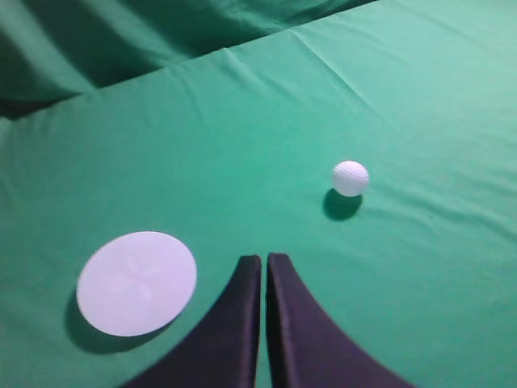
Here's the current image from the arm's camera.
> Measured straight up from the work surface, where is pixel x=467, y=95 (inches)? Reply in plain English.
Pixel x=467, y=95 is 0.0 inches above the work surface.
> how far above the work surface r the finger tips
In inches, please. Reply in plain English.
To bring its tips level with the work surface, the hand must descend 9.7 inches.
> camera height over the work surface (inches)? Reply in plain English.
The lens's height over the work surface is 13.9 inches.
